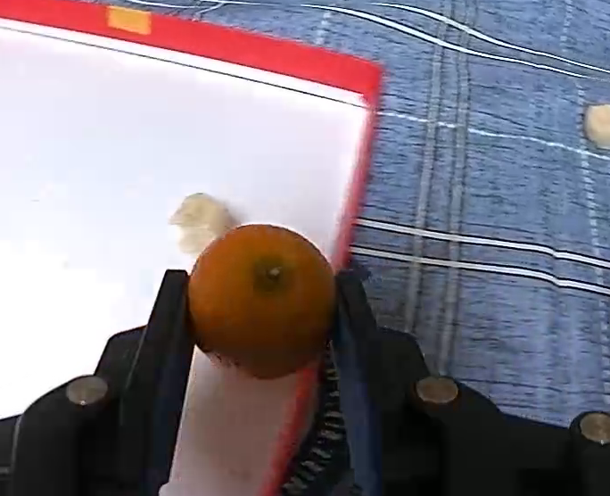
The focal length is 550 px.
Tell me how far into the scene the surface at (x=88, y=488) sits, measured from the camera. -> 6.6 cm.
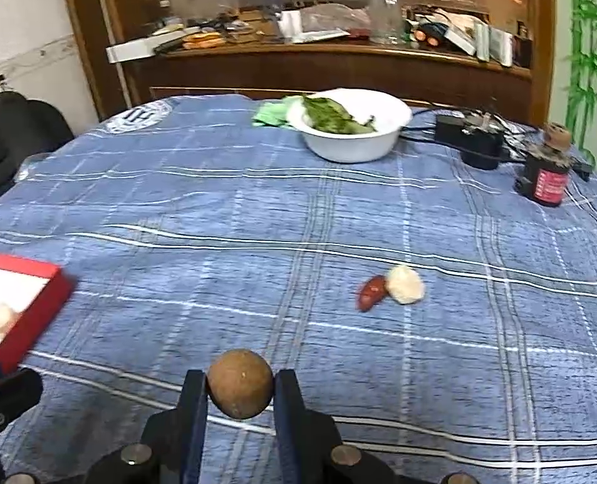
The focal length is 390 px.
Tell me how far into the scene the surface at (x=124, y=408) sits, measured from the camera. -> 20.0 cm.
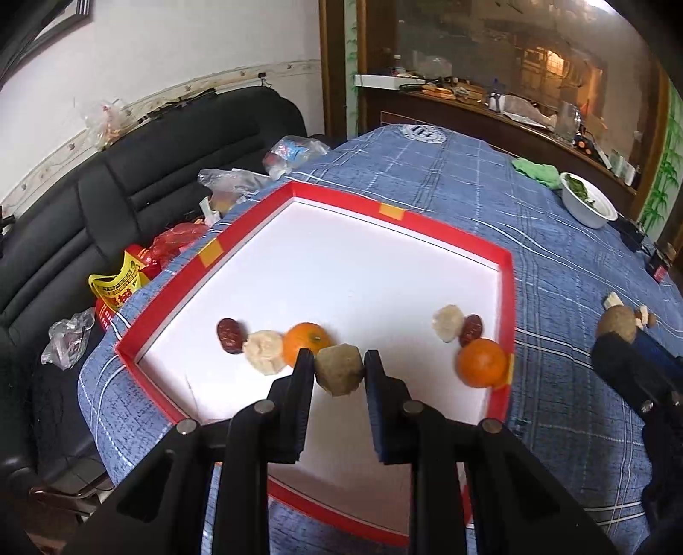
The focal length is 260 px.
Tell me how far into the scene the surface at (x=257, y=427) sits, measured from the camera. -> 6.8 cm.
